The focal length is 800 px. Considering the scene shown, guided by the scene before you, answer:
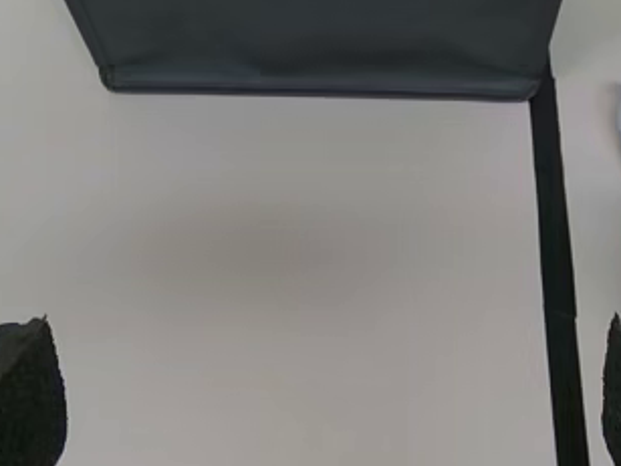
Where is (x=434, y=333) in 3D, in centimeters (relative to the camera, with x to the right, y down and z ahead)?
(7.3, 5.9, 45.7)

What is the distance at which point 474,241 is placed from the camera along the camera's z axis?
48.3 centimetres

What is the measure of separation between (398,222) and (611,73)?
0.191m

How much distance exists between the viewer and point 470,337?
1.488ft

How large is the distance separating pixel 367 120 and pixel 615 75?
6.90 inches

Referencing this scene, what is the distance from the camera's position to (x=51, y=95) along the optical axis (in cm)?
55.9

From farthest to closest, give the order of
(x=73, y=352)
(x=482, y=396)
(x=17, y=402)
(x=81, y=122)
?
1. (x=81, y=122)
2. (x=73, y=352)
3. (x=482, y=396)
4. (x=17, y=402)

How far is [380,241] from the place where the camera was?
1.601 ft

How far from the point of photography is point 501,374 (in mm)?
441

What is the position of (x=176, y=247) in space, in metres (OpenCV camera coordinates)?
(-0.081, 0.009, 0.496)

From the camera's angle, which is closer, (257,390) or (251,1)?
(257,390)

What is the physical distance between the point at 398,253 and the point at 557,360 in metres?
0.115

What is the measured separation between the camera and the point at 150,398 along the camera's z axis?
0.451 meters

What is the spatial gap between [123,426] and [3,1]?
33.6 centimetres

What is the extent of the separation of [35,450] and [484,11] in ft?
1.388

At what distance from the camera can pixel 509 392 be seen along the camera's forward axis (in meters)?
0.436

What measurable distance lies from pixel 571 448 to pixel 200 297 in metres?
0.231

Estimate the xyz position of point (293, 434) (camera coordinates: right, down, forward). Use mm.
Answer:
(-9, 112, 435)

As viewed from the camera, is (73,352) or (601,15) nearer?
(73,352)

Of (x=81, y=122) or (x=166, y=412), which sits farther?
(x=81, y=122)

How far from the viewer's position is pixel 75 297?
48.5cm

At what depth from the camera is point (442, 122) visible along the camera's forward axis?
1.730ft

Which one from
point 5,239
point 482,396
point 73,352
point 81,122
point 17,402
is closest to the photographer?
point 17,402
